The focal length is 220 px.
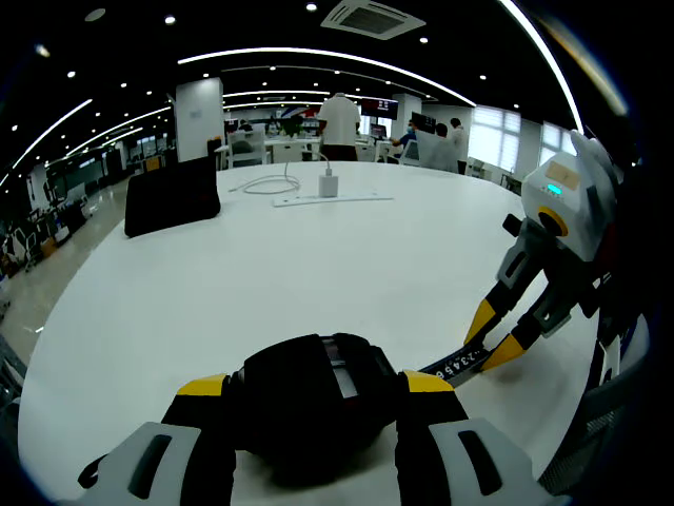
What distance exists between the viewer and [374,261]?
29.3 centimetres

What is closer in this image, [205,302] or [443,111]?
[205,302]

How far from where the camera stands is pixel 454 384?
14.5cm

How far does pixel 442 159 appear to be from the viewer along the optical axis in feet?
4.391

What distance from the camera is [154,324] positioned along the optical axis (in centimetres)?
18.3

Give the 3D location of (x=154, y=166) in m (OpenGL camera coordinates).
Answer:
(-4.454, 2.640, -4.155)

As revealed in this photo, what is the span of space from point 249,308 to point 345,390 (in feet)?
0.549

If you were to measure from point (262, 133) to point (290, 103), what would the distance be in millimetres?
3719

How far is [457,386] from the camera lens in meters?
0.145

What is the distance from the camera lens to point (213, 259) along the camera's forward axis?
0.935 feet

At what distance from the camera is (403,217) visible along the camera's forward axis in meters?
0.435

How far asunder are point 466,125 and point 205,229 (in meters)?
6.628

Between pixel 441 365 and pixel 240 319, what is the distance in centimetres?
18.6

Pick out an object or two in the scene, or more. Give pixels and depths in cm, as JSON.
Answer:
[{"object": "tape measure", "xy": [316, 405], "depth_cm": 6.7}]

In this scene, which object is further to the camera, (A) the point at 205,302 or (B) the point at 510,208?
(B) the point at 510,208

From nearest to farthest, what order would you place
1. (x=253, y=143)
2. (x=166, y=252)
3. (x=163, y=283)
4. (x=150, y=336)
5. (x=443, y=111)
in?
(x=150, y=336) → (x=163, y=283) → (x=166, y=252) → (x=253, y=143) → (x=443, y=111)

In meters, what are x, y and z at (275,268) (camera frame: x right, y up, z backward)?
(-0.061, -0.001, -0.273)

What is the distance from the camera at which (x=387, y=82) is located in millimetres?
4284
